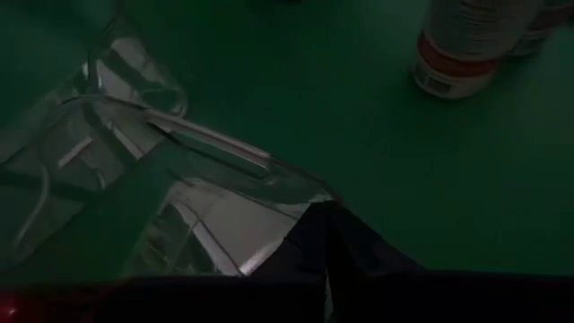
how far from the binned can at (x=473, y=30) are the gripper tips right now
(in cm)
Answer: 13.2 centimetres
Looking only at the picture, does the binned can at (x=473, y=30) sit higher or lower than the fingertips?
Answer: higher
